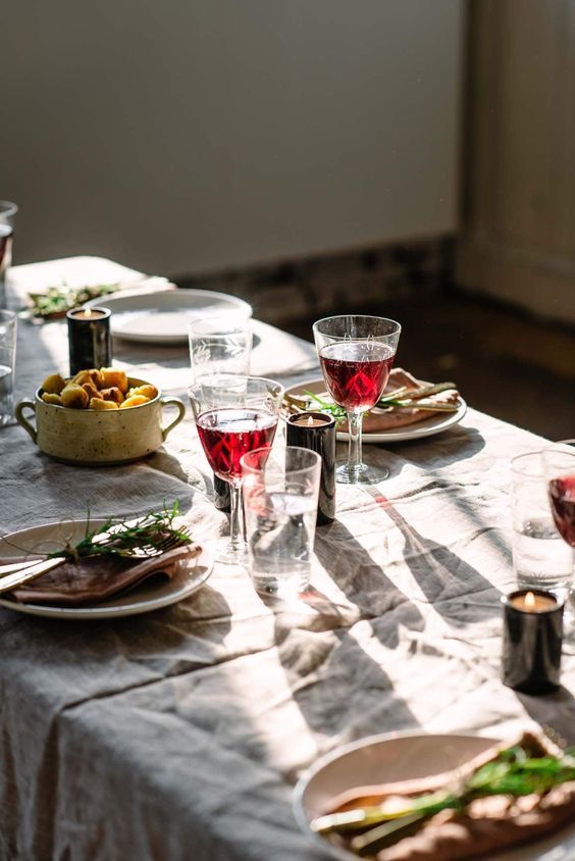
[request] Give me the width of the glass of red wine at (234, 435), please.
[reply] 0.07 m
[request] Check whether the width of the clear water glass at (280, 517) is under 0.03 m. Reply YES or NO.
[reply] NO
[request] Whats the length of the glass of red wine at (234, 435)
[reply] 0.17 m
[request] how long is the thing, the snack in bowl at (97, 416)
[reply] 0.17 m
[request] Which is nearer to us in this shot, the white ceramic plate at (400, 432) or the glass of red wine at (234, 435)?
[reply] the glass of red wine
